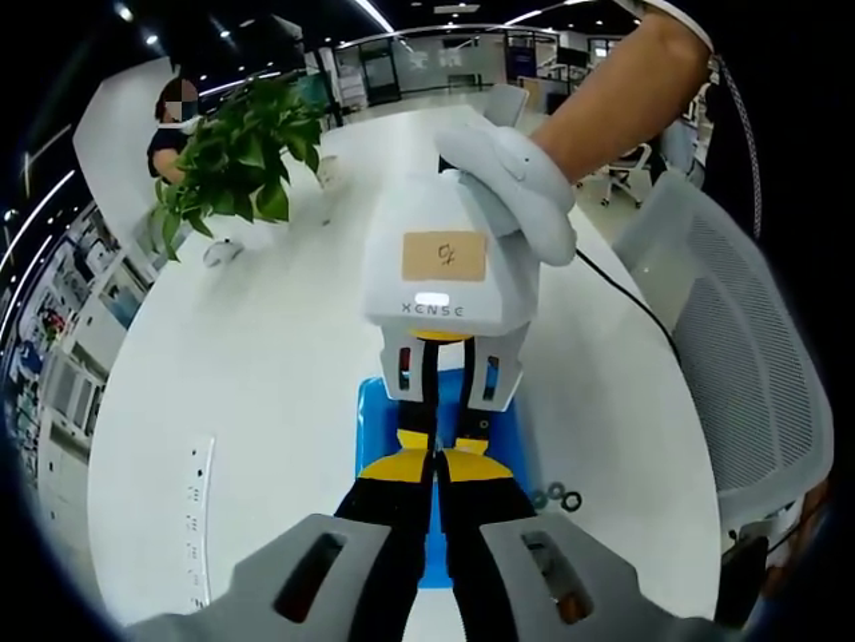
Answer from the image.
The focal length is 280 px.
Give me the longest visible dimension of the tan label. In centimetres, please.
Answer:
Somewhere around 2.6 cm.
